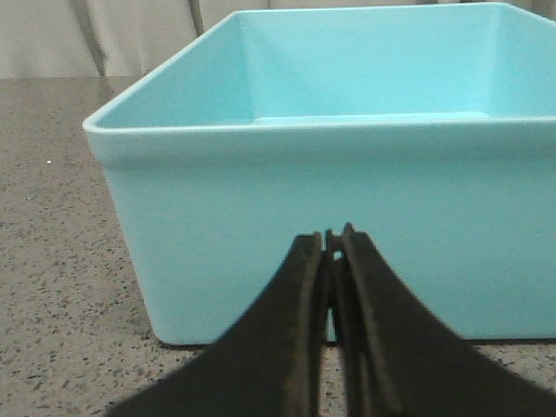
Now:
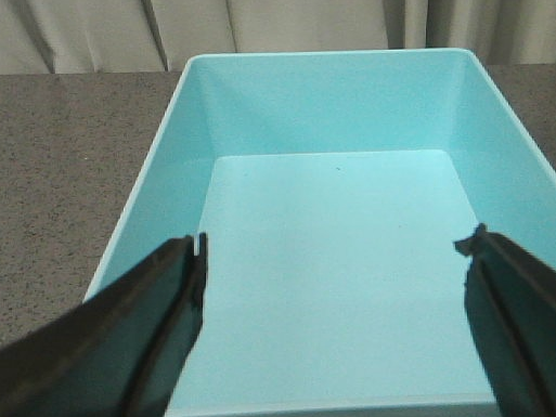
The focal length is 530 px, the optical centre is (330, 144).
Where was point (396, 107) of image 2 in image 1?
[434, 64]
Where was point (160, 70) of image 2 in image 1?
hidden
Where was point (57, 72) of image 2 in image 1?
[107, 74]
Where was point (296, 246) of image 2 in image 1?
hidden
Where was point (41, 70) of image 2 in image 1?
[93, 73]
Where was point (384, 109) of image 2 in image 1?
[422, 67]
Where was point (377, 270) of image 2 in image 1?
hidden
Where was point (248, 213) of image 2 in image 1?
hidden
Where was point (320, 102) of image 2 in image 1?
[358, 59]
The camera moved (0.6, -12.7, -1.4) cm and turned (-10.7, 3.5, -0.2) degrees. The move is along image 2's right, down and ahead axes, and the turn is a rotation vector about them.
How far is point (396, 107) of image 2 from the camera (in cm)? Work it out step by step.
Same point in image 1: (434, 64)
Lens distortion: small
Corrected for the turn = (434, 64) rotated by (10.7, -3.5, 0.2) degrees = (405, -40)
Parallax in y = -40 - 107 = -147 px
Pixels from centre = -40 - 144 = -184 px
Depth = (focal length * move down - pixels from centre * move ahead) / parallax = (530 * (-12.7) - (-184) * (-1.4)) / (-147) = (-6731 - 257.6) / (-147) = -6988.6 / (-147) = 47.5 cm
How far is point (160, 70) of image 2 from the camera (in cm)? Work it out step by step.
Same point in image 1: hidden, so can't triangulate
Depth by eye ≈ 66.4 cm
